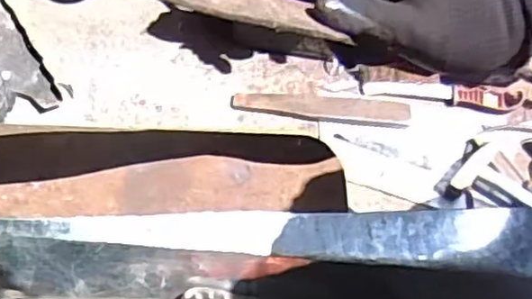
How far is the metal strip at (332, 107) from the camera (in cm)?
89.6
